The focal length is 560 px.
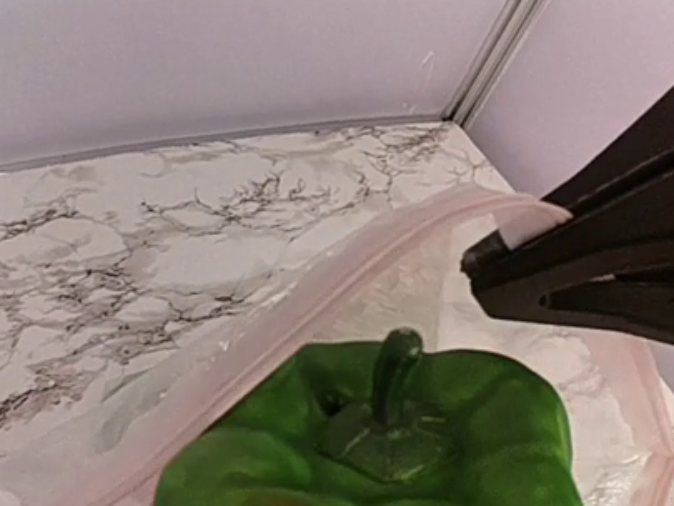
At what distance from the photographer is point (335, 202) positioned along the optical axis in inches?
22.90

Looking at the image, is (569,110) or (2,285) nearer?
(2,285)

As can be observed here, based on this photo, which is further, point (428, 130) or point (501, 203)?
point (428, 130)

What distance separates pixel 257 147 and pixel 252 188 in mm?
67

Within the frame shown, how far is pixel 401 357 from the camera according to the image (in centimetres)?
9.0

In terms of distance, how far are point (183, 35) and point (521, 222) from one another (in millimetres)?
470

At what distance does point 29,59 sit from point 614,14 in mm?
635

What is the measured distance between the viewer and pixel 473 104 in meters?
0.78

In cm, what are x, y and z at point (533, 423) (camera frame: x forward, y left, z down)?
(8.3, -3.1, 2.7)

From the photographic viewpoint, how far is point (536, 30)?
67.8cm

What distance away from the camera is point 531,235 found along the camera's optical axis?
0.11 meters

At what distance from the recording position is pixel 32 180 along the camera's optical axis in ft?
1.54

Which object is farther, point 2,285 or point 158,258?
point 158,258

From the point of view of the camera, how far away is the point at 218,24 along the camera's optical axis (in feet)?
1.65

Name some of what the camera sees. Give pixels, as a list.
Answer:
- strip (283, 338)

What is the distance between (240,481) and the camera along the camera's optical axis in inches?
2.80

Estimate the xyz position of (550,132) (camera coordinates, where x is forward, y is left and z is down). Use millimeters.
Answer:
(696, -280, -161)

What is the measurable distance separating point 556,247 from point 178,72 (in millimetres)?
497
